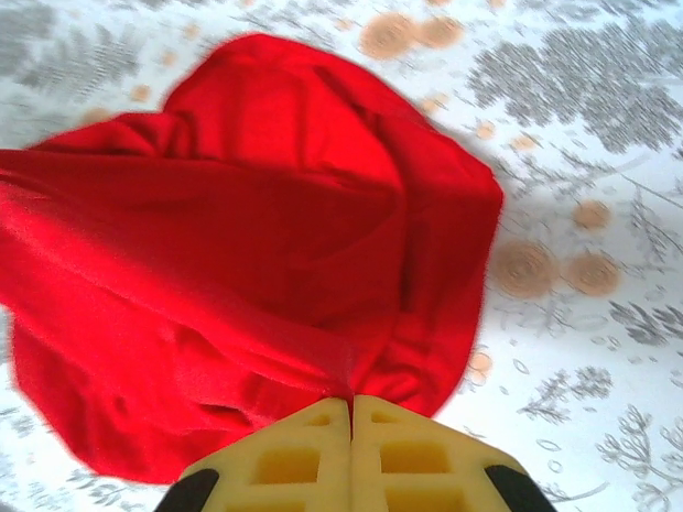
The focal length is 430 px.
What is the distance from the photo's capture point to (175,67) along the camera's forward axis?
1.337 feet

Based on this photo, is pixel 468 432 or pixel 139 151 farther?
pixel 139 151

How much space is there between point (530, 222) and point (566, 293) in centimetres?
5.1

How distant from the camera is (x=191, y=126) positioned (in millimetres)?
361

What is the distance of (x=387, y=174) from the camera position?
0.300 meters

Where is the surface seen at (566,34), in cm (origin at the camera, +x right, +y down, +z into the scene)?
(16.6, -16.3, 31.2)

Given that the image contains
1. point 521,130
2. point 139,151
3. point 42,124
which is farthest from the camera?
point 42,124

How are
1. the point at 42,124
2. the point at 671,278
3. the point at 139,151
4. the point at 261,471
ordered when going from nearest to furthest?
the point at 261,471
the point at 671,278
the point at 139,151
the point at 42,124

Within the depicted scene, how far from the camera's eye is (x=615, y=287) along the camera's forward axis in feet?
0.846

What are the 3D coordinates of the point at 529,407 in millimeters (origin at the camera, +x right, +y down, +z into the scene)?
(111, 90, 252)

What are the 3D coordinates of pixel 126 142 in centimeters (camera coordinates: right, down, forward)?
(-17.7, -9.3, 35.1)

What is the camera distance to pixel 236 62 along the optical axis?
0.369m

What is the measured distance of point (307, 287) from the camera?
0.283 m

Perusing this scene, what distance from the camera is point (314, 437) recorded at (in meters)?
0.073

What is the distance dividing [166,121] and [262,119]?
82mm

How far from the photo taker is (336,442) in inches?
2.80

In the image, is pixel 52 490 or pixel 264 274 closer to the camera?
pixel 264 274

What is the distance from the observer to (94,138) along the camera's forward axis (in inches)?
13.97

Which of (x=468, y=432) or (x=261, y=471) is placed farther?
(x=468, y=432)

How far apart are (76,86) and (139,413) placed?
13.68 inches

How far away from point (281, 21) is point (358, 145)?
16.8cm

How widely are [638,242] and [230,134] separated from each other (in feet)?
0.992

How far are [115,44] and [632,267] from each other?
19.79 inches
